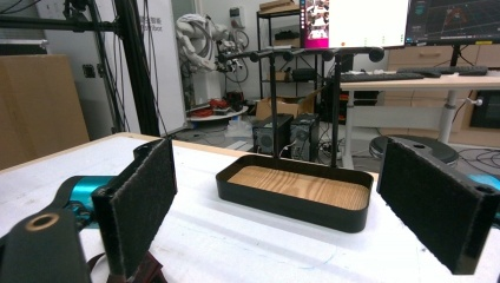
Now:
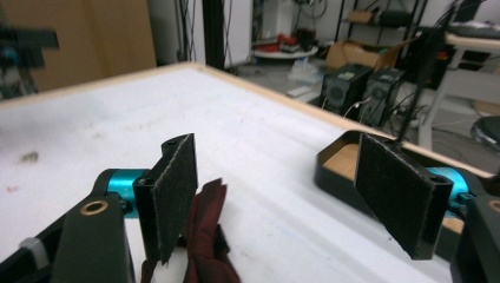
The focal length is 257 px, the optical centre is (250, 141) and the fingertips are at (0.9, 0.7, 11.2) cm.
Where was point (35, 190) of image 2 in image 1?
out of view
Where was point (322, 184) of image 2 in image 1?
[226, 196]
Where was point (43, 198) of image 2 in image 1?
out of view
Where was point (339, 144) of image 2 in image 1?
[236, 167]
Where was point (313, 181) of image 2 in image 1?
[218, 195]
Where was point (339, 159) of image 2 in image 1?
[240, 178]
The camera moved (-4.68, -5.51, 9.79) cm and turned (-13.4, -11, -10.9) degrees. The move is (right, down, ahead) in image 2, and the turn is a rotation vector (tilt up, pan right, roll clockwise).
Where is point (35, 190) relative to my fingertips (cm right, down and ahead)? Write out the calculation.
Same point in image 1: out of view, so can't triangulate
Depth by eye ≈ 25.5 cm
Right of the camera ≈ -21.5 cm
Down from the camera ≈ 5.0 cm
From the fingertips = (right, down, depth) − fingertips = (-21.5, 5.0, 25.5) − (0.9, 0.7, 11.2) = (-22.4, 4.3, 14.3) cm
Between the fingers? no
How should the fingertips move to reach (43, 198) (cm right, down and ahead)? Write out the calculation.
Same point in image 1: out of view, so can't triangulate
Depth by eye ≈ 24.7 cm
Right of the camera ≈ -20.1 cm
Down from the camera ≈ 5.6 cm
From the fingertips = (right, down, depth) − fingertips = (-20.1, 5.6, 24.7) − (0.9, 0.7, 11.2) = (-21.0, 4.9, 13.5) cm
Between the fingers? no
